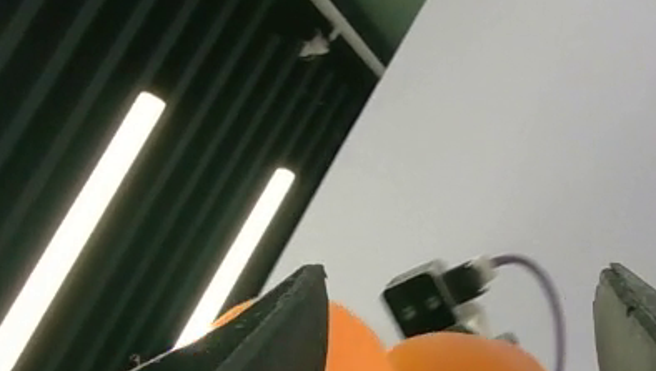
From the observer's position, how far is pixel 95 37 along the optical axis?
2081 mm

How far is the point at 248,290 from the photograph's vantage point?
129.72 inches

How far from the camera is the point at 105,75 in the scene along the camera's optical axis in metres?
2.135

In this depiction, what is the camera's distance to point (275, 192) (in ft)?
10.061

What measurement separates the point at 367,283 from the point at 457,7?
42.0 cm

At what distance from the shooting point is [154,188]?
2517mm

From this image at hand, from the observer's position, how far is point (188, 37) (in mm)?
2328

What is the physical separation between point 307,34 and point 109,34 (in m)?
0.841

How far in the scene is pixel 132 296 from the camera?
268.6cm

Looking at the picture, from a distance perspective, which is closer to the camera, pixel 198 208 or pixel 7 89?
pixel 7 89

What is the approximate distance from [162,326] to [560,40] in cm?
227.0

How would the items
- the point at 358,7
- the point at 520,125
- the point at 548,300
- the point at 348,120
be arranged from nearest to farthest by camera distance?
the point at 548,300
the point at 520,125
the point at 358,7
the point at 348,120

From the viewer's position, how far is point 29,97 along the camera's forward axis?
2001 mm

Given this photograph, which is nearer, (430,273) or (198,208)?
(430,273)

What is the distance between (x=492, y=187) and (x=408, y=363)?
0.635 m

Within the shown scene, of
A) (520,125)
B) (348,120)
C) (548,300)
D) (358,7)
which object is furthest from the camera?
(348,120)

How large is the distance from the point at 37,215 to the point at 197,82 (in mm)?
621

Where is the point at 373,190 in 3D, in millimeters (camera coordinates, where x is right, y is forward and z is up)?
(68, 1032, -7)

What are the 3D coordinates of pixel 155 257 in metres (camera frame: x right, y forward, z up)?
(-0.585, 2.685, -0.253)

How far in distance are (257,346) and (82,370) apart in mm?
2758

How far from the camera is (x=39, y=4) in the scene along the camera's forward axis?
1.875 metres

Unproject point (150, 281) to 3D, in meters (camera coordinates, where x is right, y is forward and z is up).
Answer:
(-0.612, 2.727, -0.346)

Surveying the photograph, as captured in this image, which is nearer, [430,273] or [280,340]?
[280,340]
